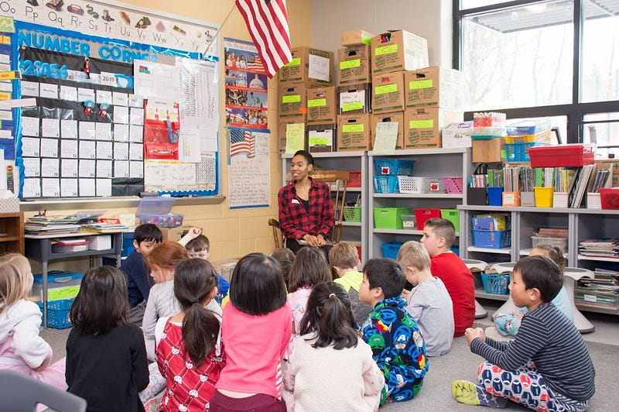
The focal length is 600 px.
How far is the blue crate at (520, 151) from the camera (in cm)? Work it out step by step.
Edge pixels: (504, 145), (535, 144)
Actual span ~ 25.8 cm
Span in the image = sqrt((535 - 504)**2 + (145 - 144)**2) = 31 px
Distance = focal length * actual span / span in the image = 600 * 25.8 / 31 = 499.4 cm
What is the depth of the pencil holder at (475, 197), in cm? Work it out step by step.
Edge pixels: (466, 196), (487, 196)
Actual span ~ 17.4 cm
Span in the image = 487 - 466 = 21 px
Distance = focal length * actual span / span in the image = 600 * 17.4 / 21 = 497.1 cm
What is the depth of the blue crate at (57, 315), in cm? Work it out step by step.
Edge pixels: (36, 302), (73, 302)
Actual span ~ 26.2 cm
Span in the image = 73 - 36 = 37 px
Distance = focal length * actual span / span in the image = 600 * 26.2 / 37 = 424.9 cm
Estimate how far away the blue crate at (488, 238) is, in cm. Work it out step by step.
Edge pixels: (472, 239), (510, 239)
Actual span ~ 32.6 cm
Span in the image = 510 - 472 = 38 px
Distance = focal length * actual span / span in the image = 600 * 32.6 / 38 = 514.7 cm
